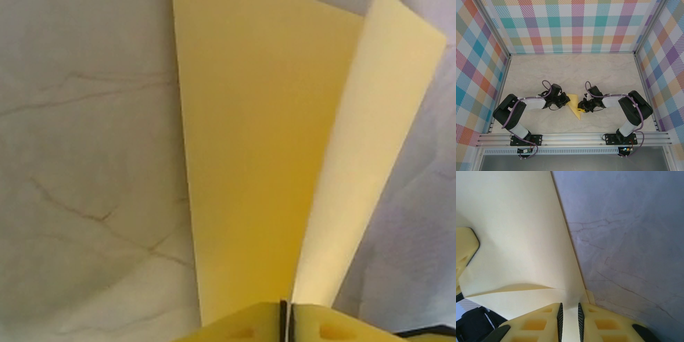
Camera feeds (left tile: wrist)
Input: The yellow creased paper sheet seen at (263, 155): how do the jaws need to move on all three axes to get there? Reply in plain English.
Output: That's 0.2 inches left, 0.7 inches up and 1.3 inches forward.
